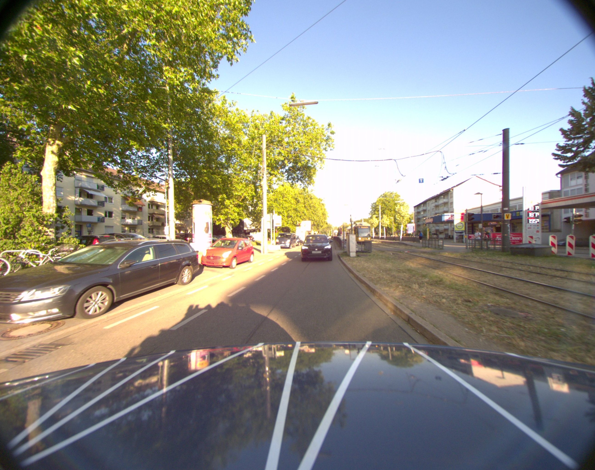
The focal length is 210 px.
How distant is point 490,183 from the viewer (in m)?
59.6

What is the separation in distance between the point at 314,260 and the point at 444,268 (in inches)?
269

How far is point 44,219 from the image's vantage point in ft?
27.5

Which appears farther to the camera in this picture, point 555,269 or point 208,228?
point 208,228

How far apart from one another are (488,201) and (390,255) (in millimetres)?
66015

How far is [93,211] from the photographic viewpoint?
36.1m

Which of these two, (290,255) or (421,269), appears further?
(290,255)

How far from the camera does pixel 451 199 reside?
63705mm

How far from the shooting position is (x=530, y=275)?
7.57 meters

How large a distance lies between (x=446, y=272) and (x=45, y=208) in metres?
16.8

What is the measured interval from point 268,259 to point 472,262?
40.2 ft

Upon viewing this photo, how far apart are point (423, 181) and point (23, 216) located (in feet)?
70.2

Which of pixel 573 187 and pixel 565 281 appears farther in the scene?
pixel 573 187

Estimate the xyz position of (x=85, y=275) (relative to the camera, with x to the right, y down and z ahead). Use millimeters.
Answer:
(-4401, 774, 4304)

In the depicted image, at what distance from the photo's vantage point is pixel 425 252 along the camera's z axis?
16754mm

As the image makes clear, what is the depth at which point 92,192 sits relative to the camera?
34.2 meters

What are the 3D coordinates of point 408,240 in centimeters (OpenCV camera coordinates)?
(1736, 53, 3317)

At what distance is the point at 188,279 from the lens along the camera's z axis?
6953 mm

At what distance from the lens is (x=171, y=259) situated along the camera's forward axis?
20.7 feet

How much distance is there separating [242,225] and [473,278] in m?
59.0

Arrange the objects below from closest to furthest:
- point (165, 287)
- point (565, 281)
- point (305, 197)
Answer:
point (165, 287)
point (565, 281)
point (305, 197)

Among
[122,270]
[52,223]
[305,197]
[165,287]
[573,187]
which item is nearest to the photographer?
[122,270]

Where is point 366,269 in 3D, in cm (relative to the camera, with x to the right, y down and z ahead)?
(292, 136, 900)
